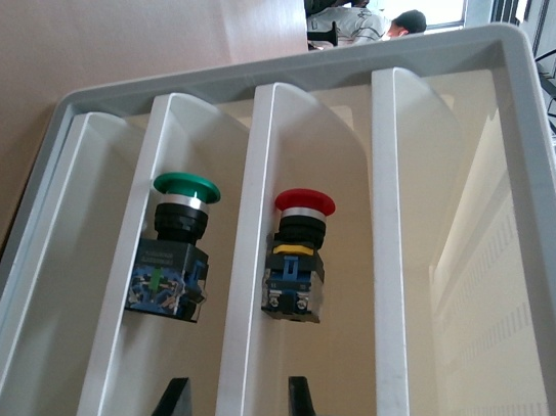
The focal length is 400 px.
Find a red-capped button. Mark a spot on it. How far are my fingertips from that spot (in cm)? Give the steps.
Where the fingertips would meet: pixel (240, 399), depth ≈ 16.4 cm
Red-capped button: pixel (293, 198), depth ≈ 21.3 cm
Forward = object depth − fingertip depth = 21.3 − 16.4 = 4.9 cm
Right of the fingertips ≈ 2.5 cm
Down from the fingertips ≈ -9.0 cm
Total distance = √(forward² + right² + down²) = √(4.9² + 2.5² + (-9.0)²) = 10.5 cm
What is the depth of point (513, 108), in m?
0.186
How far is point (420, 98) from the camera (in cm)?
22.3
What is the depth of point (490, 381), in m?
0.273
